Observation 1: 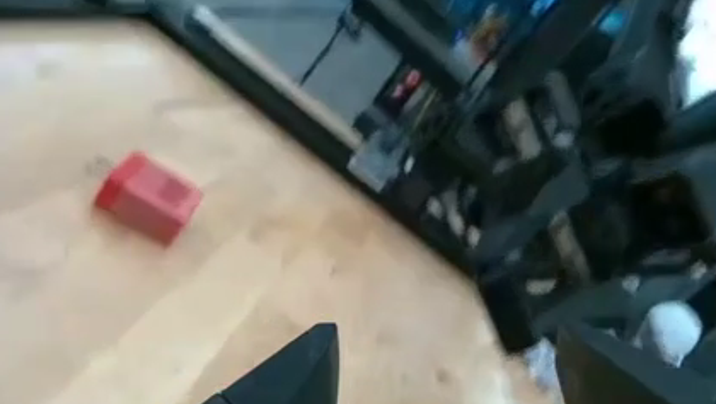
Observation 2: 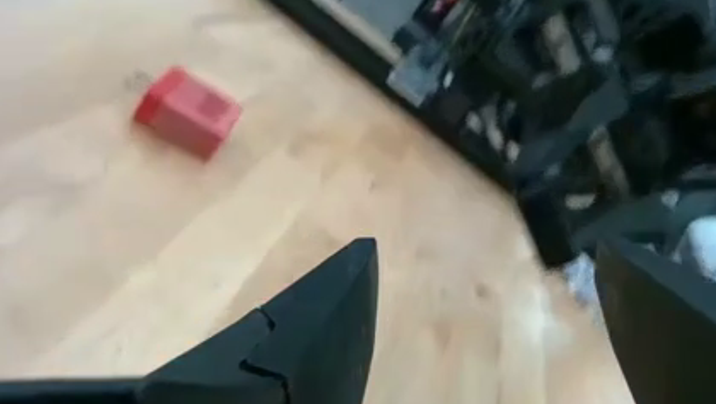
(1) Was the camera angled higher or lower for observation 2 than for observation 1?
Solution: lower
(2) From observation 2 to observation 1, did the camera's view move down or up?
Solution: up
